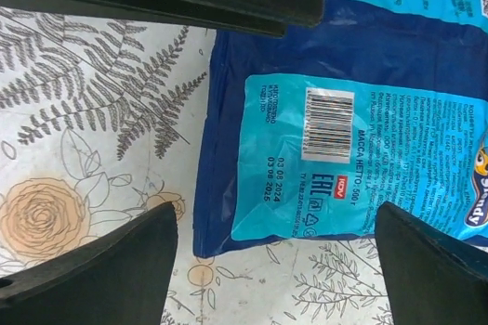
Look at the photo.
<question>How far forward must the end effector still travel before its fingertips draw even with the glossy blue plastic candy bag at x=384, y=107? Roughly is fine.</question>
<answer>2 inches</answer>
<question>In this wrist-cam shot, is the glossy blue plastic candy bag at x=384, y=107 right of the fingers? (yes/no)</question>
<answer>Yes</answer>
